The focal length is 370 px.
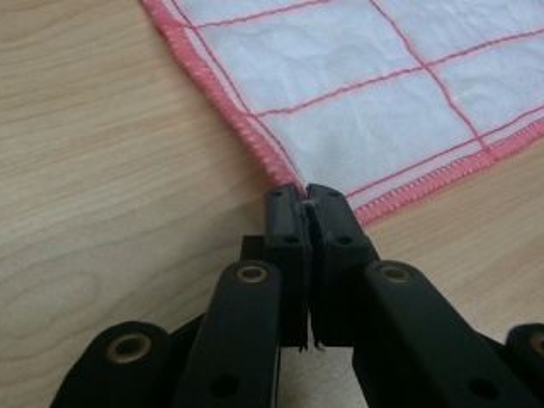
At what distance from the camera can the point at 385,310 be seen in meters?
0.062

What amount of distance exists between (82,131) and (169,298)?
0.061 meters

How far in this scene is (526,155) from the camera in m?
0.145

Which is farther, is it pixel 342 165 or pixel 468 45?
pixel 468 45

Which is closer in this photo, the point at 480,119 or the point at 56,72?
the point at 56,72

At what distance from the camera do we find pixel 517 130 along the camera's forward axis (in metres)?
0.149

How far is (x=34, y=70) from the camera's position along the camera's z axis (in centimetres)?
12.3

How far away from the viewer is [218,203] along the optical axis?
0.114m

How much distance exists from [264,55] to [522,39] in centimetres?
13.0

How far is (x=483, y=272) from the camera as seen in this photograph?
0.119m

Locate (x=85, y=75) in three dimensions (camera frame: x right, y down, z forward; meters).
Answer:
(-0.064, -0.044, 0.126)

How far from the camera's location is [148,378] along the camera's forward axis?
50mm

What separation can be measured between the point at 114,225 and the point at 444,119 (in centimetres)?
12.6

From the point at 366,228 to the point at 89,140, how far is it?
0.091 m

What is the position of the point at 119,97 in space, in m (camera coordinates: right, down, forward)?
(-0.052, -0.036, 0.124)

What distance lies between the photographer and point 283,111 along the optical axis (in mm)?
133

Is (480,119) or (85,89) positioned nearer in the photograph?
(85,89)

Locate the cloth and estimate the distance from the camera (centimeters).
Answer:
(417, 94), 14.9 centimeters
